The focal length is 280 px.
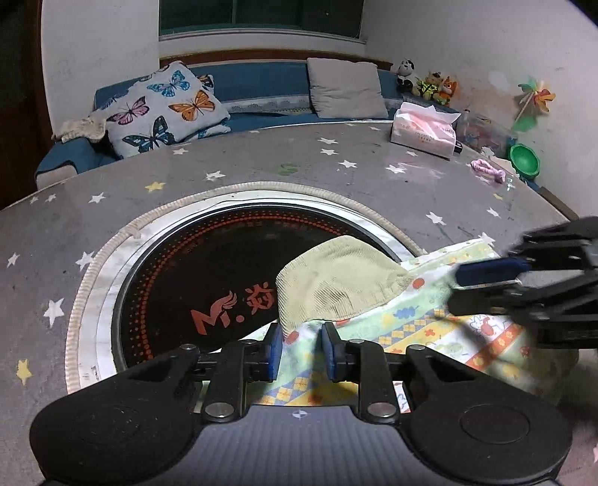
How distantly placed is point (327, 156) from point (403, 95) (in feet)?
7.22

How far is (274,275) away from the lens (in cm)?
21.6

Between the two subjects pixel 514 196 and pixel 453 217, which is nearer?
pixel 453 217

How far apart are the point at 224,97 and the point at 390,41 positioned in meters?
1.83

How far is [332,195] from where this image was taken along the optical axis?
30.2 centimetres

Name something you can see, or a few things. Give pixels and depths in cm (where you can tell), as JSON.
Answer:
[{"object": "black round hob", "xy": [202, 284], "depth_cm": 20.5}, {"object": "pink hair tie", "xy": [488, 169]}, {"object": "grey star-patterned table", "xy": [261, 164], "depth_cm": 34.7}, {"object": "green bowl", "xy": [525, 161], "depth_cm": 133.4}, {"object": "butterfly cushion", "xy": [164, 108], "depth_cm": 108.8}, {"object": "pink tissue pack", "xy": [424, 129], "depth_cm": 43.1}]

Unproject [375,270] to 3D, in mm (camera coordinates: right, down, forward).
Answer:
(57, 6, 210)

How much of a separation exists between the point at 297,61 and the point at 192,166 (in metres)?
1.73

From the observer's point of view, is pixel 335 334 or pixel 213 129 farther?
pixel 213 129

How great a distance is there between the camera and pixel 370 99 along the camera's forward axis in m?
1.75

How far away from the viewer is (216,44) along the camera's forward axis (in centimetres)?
164.4

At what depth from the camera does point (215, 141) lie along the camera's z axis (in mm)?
406

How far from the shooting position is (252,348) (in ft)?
0.35

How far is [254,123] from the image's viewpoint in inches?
56.87

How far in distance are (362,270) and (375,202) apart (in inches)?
4.85

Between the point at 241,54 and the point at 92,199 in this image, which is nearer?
the point at 92,199

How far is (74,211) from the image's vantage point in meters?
0.26

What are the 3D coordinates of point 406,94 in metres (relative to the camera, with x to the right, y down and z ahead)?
(0.899, -1.446, 1.947)
